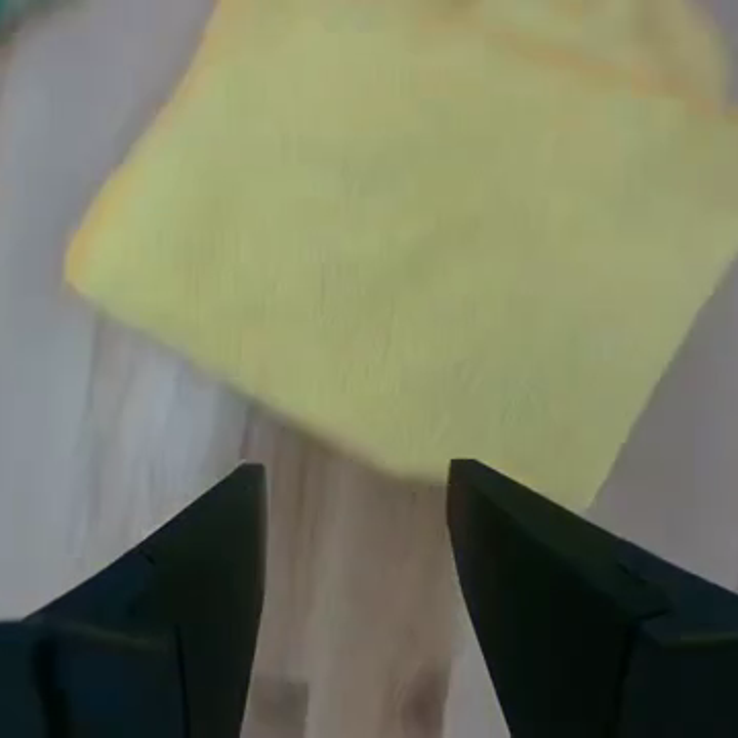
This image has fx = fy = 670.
How much do I need to move up or down, in my own frame, to center the gripper on the towel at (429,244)? Give it in m. Leave out the unit. Count up as positive.
Answer:
+0.024
Is the towel rightward of where the gripper currently is?
Answer:
Yes
How far from the camera would you say the towel is? Give it in m. Leave out the unit.
Answer:
0.198
